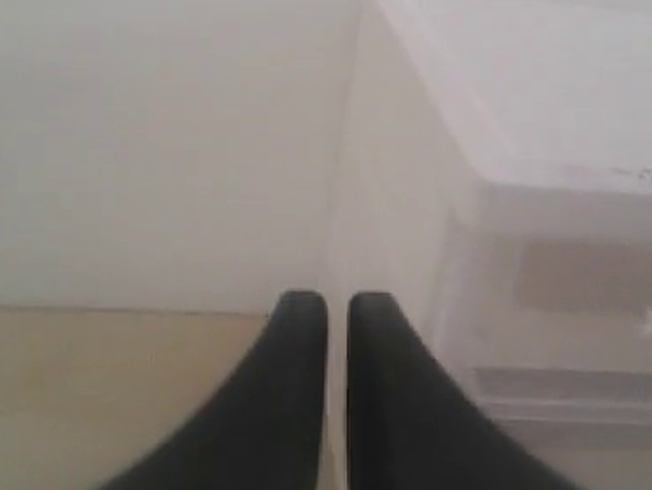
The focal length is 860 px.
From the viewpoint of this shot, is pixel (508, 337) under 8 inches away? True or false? False
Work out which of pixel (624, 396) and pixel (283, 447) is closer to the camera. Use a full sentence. Comparing how far pixel (624, 396) and pixel (283, 447) are from the camera, the nearer is pixel (283, 447).
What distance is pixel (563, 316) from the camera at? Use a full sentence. Looking through the camera, pixel (563, 316) is about 13.0 inches away.
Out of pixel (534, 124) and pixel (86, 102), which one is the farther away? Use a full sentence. Between pixel (86, 102) and pixel (534, 124), the one that lies farther from the camera is pixel (86, 102).
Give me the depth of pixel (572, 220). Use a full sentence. The camera is separated from pixel (572, 220) by 11.4 inches.
